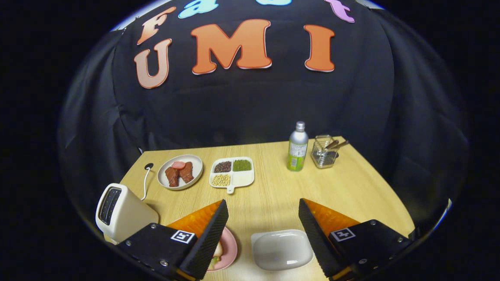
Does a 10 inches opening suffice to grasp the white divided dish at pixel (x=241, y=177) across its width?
yes
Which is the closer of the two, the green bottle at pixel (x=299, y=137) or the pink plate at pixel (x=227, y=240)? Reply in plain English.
Between the pink plate at pixel (x=227, y=240) and the green bottle at pixel (x=299, y=137), the nearer to the camera turns out to be the pink plate.
